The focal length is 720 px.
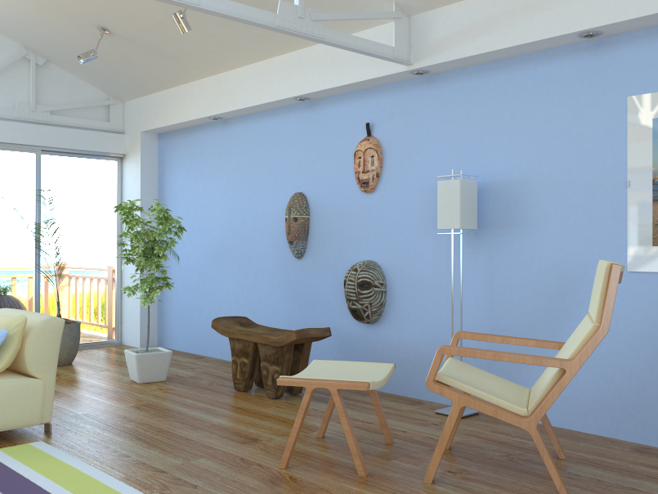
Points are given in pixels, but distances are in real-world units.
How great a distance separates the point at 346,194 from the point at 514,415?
270cm

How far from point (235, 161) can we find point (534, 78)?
3035 mm

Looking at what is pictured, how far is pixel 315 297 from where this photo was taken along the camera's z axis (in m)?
5.72

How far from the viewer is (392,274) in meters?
5.12

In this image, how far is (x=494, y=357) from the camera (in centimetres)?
310

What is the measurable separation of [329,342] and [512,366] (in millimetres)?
1640

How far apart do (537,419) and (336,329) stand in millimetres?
2630

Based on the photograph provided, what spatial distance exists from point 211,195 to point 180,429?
3089 millimetres

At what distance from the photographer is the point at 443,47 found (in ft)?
14.9

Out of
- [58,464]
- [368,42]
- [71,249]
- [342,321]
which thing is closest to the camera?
[58,464]

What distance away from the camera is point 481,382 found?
3476 mm

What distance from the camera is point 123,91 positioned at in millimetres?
7351

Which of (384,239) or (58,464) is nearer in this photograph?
(58,464)

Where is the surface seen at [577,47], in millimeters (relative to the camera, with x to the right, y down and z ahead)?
(1410, -1134, 4095)

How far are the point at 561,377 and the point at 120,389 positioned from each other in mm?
3354

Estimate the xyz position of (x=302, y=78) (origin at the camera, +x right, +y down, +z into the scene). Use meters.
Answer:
(-0.20, -1.29, 5.54)

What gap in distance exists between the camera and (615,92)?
3930 millimetres

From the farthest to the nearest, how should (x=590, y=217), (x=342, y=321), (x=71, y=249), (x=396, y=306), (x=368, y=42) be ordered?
(x=71, y=249), (x=342, y=321), (x=396, y=306), (x=368, y=42), (x=590, y=217)

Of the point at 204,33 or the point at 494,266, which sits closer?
the point at 494,266

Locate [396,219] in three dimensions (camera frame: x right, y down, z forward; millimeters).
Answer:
(478, -193, 5099)

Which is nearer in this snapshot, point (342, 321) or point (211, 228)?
point (342, 321)

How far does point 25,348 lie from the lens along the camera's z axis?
12.9 ft

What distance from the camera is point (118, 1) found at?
18.4 feet
